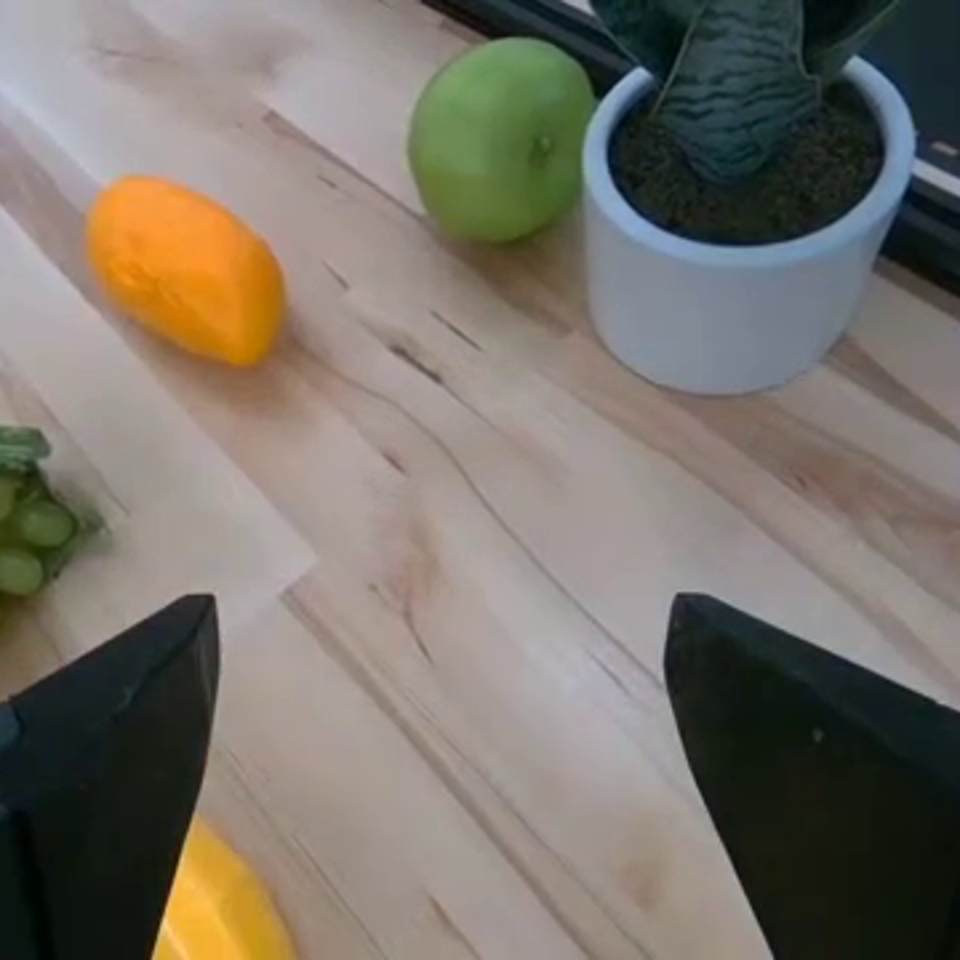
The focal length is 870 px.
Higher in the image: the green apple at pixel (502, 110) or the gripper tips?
The green apple at pixel (502, 110).
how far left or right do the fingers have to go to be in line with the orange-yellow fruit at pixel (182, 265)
0.081 meters left.
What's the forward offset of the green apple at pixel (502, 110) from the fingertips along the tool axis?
Approx. 0.239 meters.
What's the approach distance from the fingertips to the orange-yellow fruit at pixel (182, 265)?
Approx. 0.241 meters.
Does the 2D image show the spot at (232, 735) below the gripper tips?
Yes.
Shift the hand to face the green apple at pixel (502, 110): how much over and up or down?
0.037 meters right, then 0.073 meters up.
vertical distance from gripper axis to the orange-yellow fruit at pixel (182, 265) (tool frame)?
0.019 meters up.
